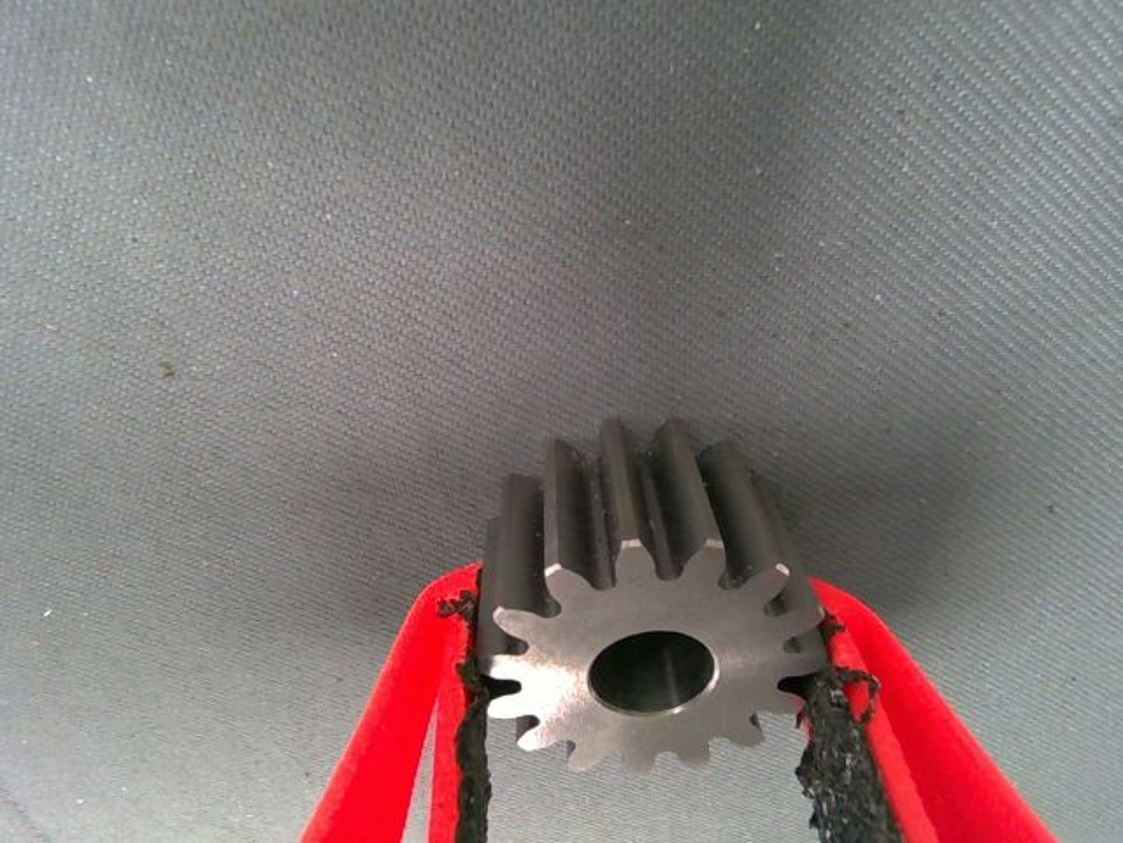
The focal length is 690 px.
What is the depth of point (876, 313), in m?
0.087
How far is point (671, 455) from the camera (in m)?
0.088
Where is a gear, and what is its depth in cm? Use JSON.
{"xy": [650, 606], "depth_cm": 7.4}
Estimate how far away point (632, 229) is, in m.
0.080
